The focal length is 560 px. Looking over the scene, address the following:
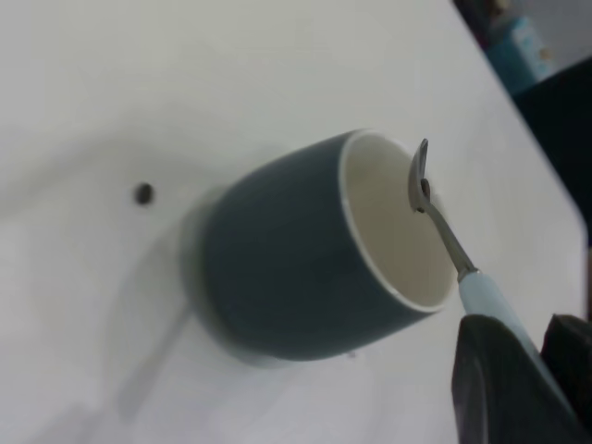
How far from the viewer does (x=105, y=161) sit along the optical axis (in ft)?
0.844

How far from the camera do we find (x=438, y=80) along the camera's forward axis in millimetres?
612

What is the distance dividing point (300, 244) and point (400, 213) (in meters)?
0.072

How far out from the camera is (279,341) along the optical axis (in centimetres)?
25.7

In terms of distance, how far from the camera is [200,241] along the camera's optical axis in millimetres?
280

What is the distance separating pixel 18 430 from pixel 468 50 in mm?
684

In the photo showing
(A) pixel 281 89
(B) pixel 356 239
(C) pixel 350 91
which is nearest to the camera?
(B) pixel 356 239

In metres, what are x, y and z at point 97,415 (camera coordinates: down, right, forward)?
(0.070, -0.077, 0.215)

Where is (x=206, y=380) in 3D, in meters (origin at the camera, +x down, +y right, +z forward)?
(0.068, -0.043, 0.255)

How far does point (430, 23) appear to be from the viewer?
654mm

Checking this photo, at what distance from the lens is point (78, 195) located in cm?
24.1

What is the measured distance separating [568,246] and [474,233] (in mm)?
290

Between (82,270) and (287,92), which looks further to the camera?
(287,92)

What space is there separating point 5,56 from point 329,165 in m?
0.143

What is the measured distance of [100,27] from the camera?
283mm

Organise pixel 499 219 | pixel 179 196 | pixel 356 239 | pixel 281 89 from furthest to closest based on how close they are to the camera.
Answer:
1. pixel 499 219
2. pixel 281 89
3. pixel 179 196
4. pixel 356 239

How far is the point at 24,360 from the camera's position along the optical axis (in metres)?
0.203

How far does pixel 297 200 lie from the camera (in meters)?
0.221

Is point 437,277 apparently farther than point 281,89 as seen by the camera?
No

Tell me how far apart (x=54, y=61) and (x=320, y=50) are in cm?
23.1

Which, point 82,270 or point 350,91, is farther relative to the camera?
point 350,91

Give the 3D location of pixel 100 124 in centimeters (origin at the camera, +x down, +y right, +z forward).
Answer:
(-4.8, -9.3, 26.2)

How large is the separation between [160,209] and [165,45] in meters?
0.101
